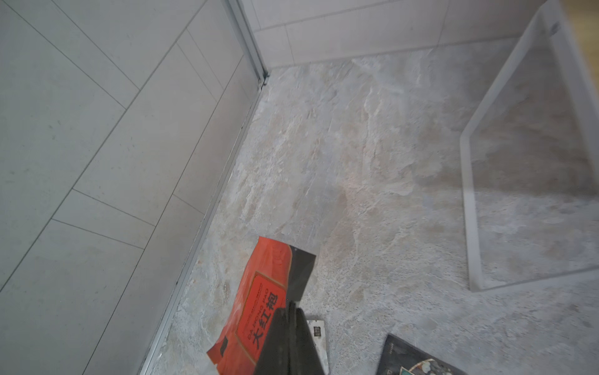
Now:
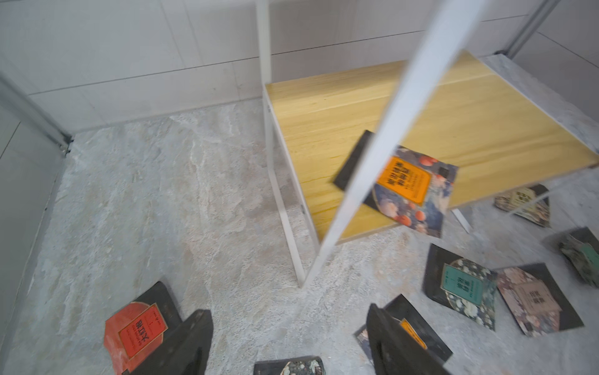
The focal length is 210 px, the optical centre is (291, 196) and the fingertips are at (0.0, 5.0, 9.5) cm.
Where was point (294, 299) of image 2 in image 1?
[457, 299]
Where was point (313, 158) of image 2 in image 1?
out of view
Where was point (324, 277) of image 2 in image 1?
[514, 296]
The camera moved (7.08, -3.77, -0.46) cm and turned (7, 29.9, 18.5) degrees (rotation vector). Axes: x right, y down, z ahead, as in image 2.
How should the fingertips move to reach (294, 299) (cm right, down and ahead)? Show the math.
Match in image 1: (457, 299)
Lens distortion: small
Corrected for the turn = (457, 299) rotated by (-7, -29.9, -18.5) degrees = (348, 271)
Parallax in x = 348 - 294 = 54 px
Pixels from centre = 348 - 291 = 57 px
Depth = (focal length × move right - pixels from centre × move ahead) / parallax = (210 × 7.08 - 57 × (-0.46)) / 54 = (1486.8 - (-26.22)) / 54 = 1513.02 / 54 = 28.0 cm
Right of the camera ≈ 0.5 cm
Down from the camera ≈ 12.9 cm
From the fingertips = (right, down, depth) - fingertips = (0.5, 12.9, 28.0) - (0.0, 5.0, 9.5) = (0.5, 7.9, 18.5) cm
Between the fingers? no
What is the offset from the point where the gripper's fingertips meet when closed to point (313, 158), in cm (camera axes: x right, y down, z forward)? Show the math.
Match in image 1: out of view, so can't triangulate
Estimated depth ≈ 19.5 cm
Right of the camera ≈ 2.0 cm
Down from the camera ≈ -3.3 cm
From the fingertips = (right, down, depth) - fingertips = (2.0, -3.3, 19.5) - (0.0, 5.0, 9.5) = (2.0, -8.3, 10.0) cm
Between the fingers? no
